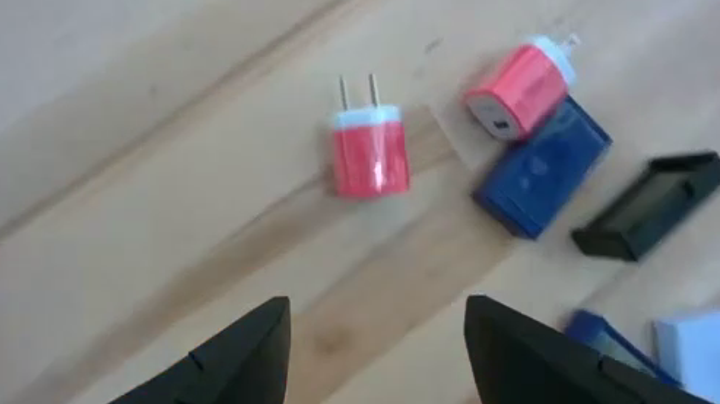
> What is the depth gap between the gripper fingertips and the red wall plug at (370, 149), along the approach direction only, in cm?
Still 8.6 centimeters.
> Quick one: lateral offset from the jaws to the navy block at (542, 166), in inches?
Probably 3.1 inches to the right.
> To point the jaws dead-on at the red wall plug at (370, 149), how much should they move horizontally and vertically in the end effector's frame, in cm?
You'd move 0.2 centimeters to the right and 2.2 centimeters up.
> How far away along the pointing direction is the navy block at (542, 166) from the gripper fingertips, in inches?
Estimated 4.2 inches.
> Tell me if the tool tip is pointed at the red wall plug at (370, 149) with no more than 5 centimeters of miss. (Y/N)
Y
